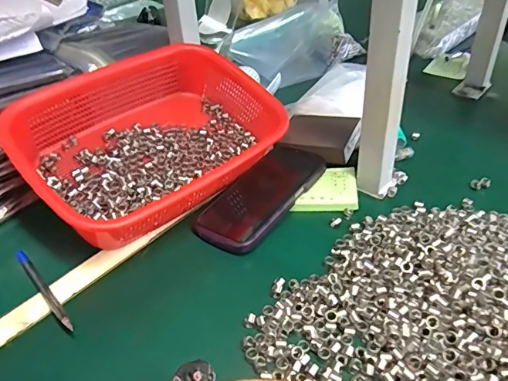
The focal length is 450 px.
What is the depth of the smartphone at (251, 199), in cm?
50.9
